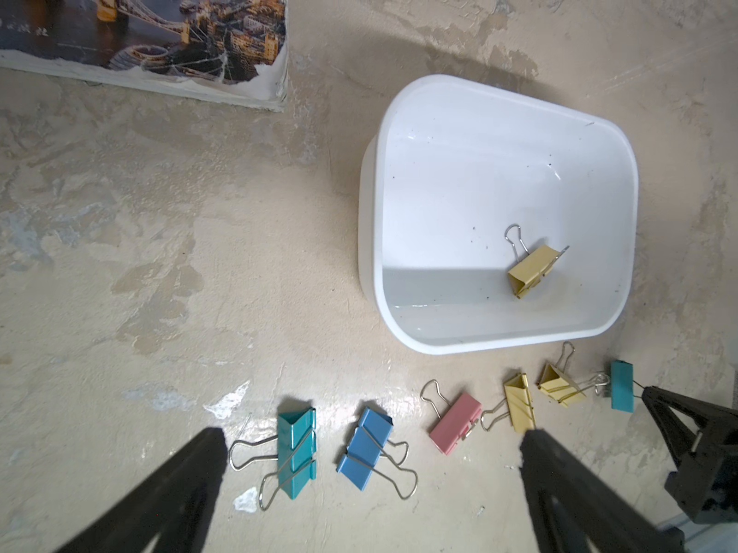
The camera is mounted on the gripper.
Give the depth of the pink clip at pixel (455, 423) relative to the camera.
About 10.7 inches.
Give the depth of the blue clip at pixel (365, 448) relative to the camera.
About 9.6 inches.
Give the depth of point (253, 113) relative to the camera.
About 8.1 inches.
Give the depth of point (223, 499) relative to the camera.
About 8.6 inches.
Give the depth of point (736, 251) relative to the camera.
About 18.4 inches.
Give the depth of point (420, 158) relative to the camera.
About 9.6 inches.
